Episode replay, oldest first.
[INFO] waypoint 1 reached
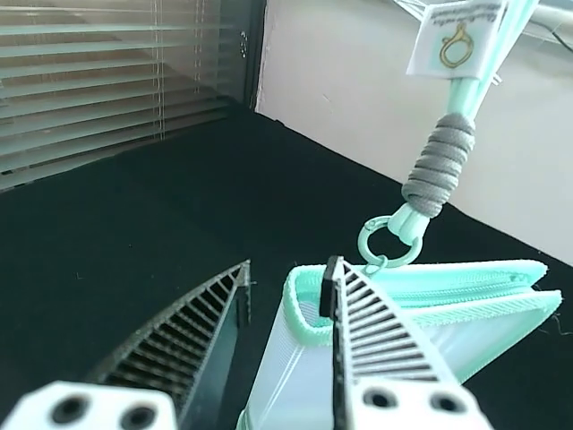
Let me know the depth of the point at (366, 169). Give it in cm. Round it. 66
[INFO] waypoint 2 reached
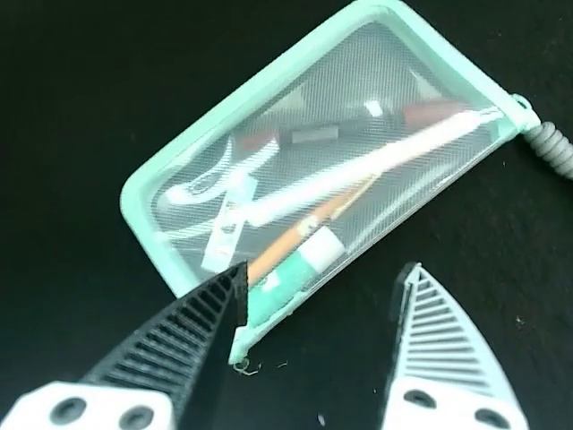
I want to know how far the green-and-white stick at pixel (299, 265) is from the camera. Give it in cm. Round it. 25
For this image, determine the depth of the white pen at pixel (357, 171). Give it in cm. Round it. 26
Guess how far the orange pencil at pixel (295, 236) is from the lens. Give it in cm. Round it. 26
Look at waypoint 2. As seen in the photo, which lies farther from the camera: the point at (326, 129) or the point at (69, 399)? point at (326, 129)
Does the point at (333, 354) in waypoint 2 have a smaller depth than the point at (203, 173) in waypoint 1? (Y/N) Y
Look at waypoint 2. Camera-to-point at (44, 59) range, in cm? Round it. 30
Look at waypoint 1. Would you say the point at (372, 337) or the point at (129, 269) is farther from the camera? point at (129, 269)
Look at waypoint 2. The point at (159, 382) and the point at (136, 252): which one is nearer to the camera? point at (159, 382)
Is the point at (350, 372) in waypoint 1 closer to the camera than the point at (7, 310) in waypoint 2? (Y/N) Y
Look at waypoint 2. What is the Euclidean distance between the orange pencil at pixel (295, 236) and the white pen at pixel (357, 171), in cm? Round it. 6
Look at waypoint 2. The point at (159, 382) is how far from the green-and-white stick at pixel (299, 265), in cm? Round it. 16
